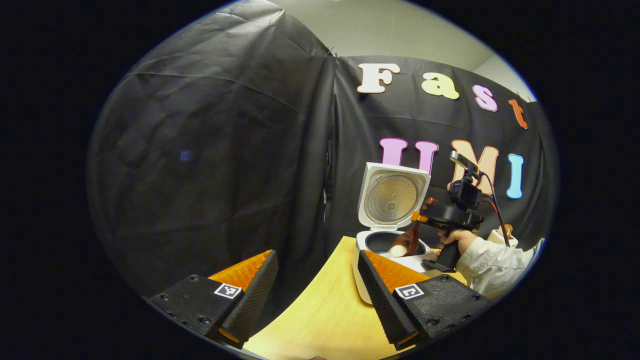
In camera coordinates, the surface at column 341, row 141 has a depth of 31.7 inches.
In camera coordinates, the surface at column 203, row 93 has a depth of 8.9 inches.
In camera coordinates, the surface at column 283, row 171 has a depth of 21.6 inches.
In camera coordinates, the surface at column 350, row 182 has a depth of 32.7 inches.
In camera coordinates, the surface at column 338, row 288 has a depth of 14.6 inches.
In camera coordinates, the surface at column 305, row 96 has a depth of 23.3 inches.
